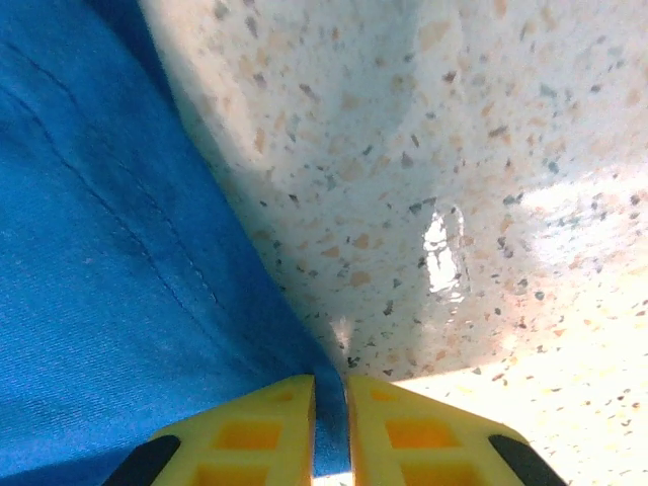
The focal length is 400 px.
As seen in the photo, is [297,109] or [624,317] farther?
[624,317]

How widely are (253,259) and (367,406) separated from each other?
0.035 metres

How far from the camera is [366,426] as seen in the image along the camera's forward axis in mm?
67

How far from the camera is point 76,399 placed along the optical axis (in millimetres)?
91

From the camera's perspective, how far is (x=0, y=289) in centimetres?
7.8

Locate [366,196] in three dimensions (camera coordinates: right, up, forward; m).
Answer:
(0.008, 0.010, 0.076)

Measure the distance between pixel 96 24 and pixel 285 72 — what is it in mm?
30

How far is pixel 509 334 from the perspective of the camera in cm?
9.1

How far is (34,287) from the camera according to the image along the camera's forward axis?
0.078m

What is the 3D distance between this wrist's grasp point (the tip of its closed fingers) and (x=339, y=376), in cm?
0.5

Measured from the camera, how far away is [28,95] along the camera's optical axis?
6.5 centimetres

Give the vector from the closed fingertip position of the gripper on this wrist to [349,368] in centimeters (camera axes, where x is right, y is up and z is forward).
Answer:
(0.4, 0.6, 0.2)

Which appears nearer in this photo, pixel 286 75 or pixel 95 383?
pixel 286 75

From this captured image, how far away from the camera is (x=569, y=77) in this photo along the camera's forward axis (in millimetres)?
67

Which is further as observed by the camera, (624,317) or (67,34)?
(624,317)

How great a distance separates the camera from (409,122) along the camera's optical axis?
0.230ft

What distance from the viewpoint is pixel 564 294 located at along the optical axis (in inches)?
3.39

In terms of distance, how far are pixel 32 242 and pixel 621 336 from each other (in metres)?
0.128

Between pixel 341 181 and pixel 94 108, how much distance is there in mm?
44

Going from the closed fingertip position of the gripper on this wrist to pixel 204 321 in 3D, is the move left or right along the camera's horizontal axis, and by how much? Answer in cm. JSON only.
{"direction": "left", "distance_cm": 2.7}

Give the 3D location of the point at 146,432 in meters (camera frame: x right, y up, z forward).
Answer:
(-0.044, -0.046, 0.097)

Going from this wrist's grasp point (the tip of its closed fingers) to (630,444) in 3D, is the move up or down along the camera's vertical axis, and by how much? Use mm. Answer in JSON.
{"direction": "down", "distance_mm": 19}

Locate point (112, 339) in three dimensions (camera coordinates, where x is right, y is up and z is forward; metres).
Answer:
(-0.046, -0.020, 0.084)

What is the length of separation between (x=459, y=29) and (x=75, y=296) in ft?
0.285

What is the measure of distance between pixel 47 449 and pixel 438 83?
0.123 meters
